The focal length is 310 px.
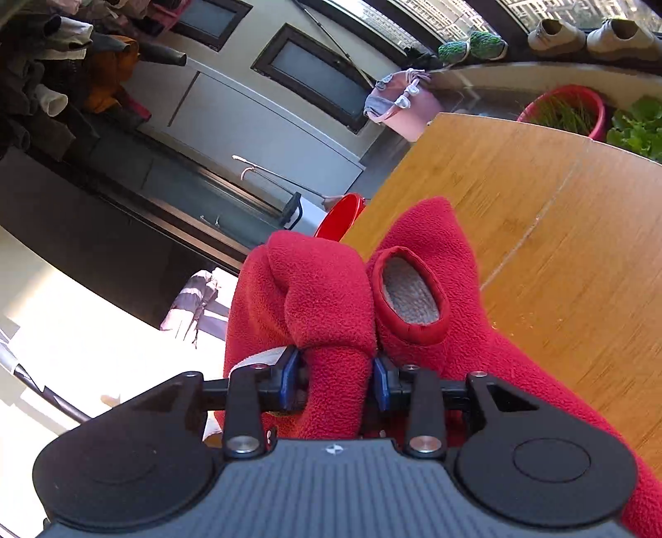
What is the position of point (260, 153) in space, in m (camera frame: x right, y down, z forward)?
(-0.591, -1.011, 2.242)

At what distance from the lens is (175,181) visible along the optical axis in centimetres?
213.4

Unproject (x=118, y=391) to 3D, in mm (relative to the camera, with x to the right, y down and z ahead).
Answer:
(-564, 281, 625)

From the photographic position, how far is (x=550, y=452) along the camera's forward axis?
4.9cm

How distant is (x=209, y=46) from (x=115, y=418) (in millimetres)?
2638

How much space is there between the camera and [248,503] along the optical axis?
45 mm

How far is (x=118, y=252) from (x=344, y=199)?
1513 mm

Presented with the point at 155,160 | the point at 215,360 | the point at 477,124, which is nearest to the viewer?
the point at 477,124

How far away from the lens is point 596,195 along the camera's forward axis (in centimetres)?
12.6

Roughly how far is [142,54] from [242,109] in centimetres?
94.2

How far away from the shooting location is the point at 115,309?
80.2 cm

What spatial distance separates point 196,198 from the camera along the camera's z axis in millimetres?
2188

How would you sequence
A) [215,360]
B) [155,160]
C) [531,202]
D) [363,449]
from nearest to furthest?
1. [363,449]
2. [531,202]
3. [215,360]
4. [155,160]

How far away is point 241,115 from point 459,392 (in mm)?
2490

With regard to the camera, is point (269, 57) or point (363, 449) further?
point (269, 57)

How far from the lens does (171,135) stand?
6.745 feet

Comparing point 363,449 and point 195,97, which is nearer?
point 363,449

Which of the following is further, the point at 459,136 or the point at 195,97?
the point at 195,97

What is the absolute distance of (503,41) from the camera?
0.771 m

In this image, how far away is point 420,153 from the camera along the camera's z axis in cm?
35.4

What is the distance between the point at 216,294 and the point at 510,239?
7.430 feet

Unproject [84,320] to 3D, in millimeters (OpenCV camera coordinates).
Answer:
(-735, 111, 684)

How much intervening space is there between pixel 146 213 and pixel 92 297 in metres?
0.857
